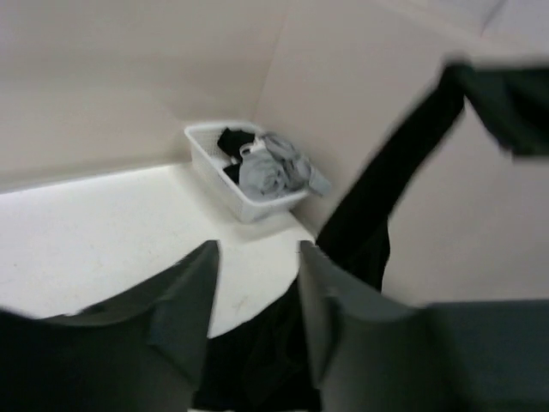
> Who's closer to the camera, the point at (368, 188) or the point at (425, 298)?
The point at (368, 188), it seems.
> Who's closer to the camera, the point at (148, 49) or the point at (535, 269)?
The point at (535, 269), it seems.
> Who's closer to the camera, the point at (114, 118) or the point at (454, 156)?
The point at (454, 156), it seems.
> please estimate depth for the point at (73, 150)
78.6cm or so.
